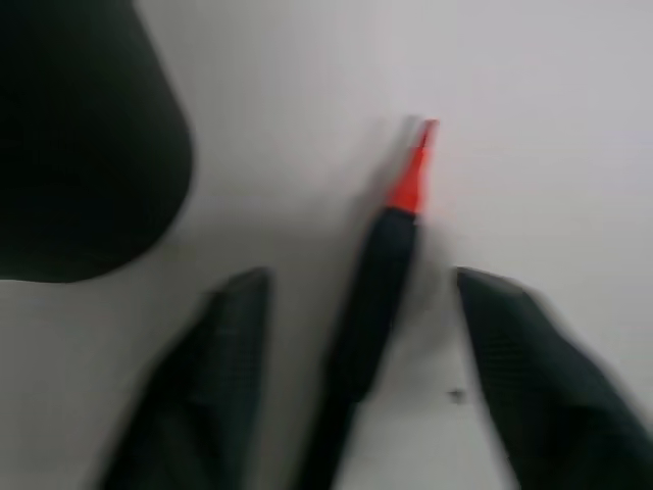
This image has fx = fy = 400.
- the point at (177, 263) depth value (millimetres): 101
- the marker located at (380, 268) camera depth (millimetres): 96
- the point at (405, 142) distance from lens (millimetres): 113
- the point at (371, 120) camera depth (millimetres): 113
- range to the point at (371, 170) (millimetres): 111
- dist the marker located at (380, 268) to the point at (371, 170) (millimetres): 30
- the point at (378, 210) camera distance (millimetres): 109
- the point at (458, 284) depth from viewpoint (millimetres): 100
